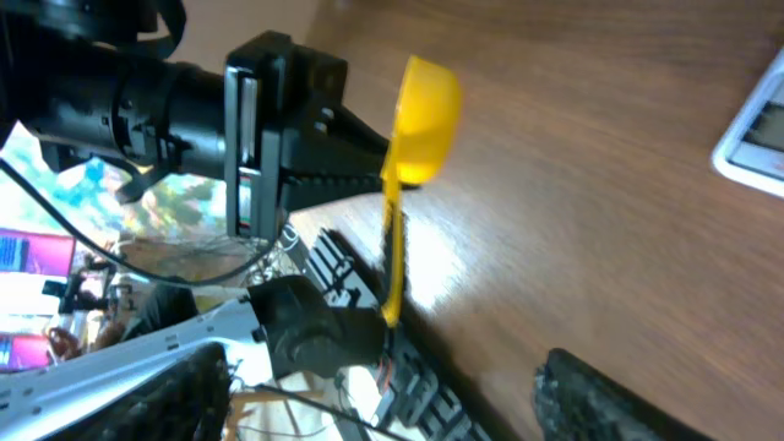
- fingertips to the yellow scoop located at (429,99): 0.13 m
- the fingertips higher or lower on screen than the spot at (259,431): higher
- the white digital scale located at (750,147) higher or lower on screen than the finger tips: higher
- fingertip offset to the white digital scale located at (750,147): 0.22 m right, 0.01 m up and 0.16 m forward
